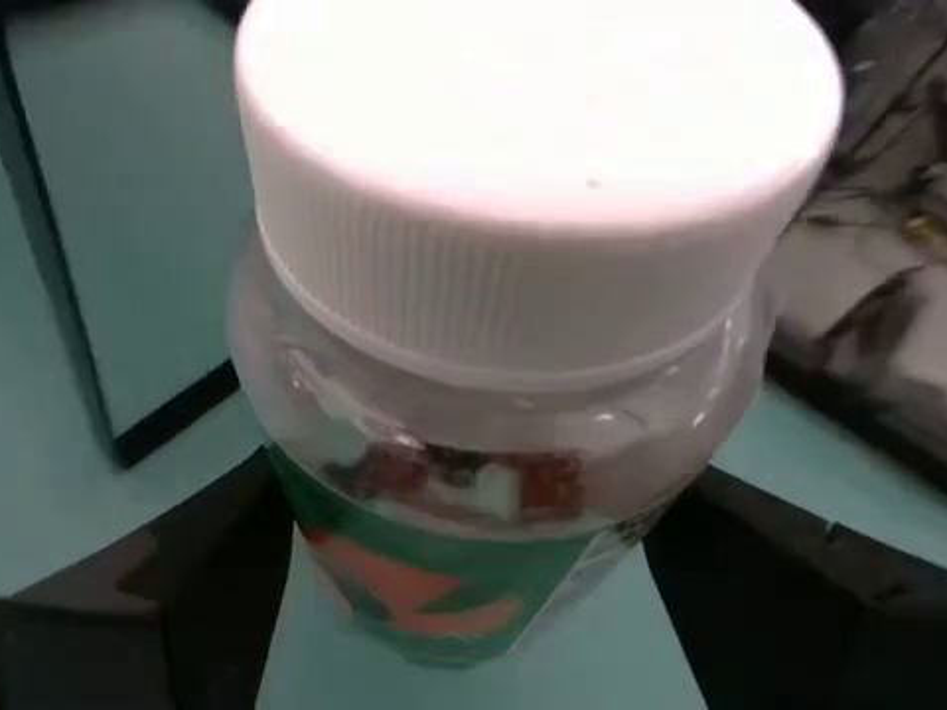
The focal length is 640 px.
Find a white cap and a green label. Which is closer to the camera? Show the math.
White cap: at (539, 160), depth ≈ 4.8 cm
Green label: at (446, 594), depth ≈ 8.0 cm
Compare the depths: 4.8 < 8.0
Closer: white cap
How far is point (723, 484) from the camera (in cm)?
8.6
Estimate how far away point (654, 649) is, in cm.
19.5
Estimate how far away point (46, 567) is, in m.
0.18
